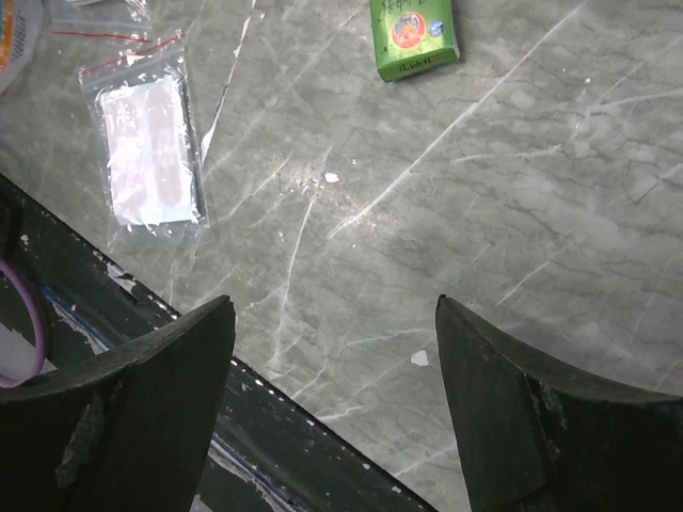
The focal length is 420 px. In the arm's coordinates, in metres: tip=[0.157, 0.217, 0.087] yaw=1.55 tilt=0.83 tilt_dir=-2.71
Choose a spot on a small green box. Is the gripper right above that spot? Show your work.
Small green box: pixel (412, 36)
Spot straight below the gripper: (405, 270)
Offset right in the image ≈ 0.008 m
Offset up in the image ≈ 0.106 m
Image right, in the arm's axes = (cos(yaw), sin(yaw)) = (cos(1.55), sin(1.55)) = (0.021, 1.000)
Image up, in the arm's axes = (-sin(yaw), cos(yaw)) = (-1.000, 0.021)
Move = offset right · image right + offset up · image up = 0.008 · (0.021, 1.000) + 0.106 · (-1.000, 0.021) = (-0.106, 0.010) m
Target = tip + move = (0.157, 0.217) + (-0.106, 0.010) = (0.051, 0.227) m
Length of the move = √((-0.106)² + 0.010²) = 0.106 m
Lined up (within 0.02 m)? 0.106 ≥ 0.02, so no
